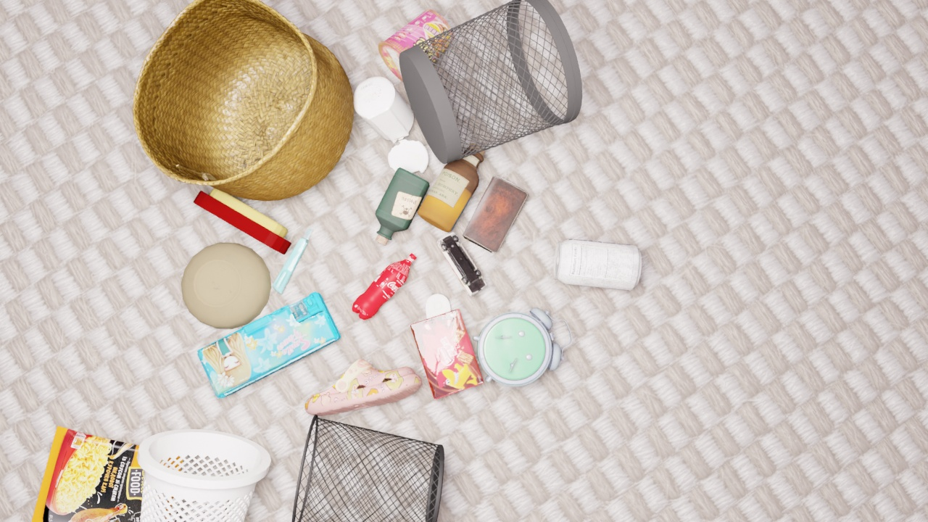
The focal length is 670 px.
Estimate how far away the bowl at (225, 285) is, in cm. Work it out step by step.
Opposite edges: (180, 285), (271, 285)
Real span ≈ 15.4 cm
Span in the image = 271 - 180 = 91 px
Depth = focal length × real span / span in the image = 670 × 15.4 / 91 = 113.4 cm
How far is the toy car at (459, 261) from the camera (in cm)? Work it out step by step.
Opposite edges: (444, 237), (480, 290)
Real span ≈ 11.1 cm
Span in the image = √((480 - 444)² + (290 - 237)²) = 64 px
Depth = focal length × real span / span in the image = 670 × 11.1 / 64 = 116.2 cm
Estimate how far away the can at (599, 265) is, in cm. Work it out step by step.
Opposite edges: (557, 261), (641, 269)
Real span ≈ 14.4 cm
Span in the image = √((641 - 557)² + (269 - 261)²) = 84 px
Depth = focal length × real span / span in the image = 670 × 14.4 / 84 = 114.9 cm
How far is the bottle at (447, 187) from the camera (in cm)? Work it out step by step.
Opposite edges: (481, 152), (437, 227)
Real span ≈ 15.1 cm
Span in the image = √((481 - 437)² + (227 - 152)²) = 87 px
Depth = focal length × real span / span in the image = 670 × 15.1 / 87 = 116.3 cm
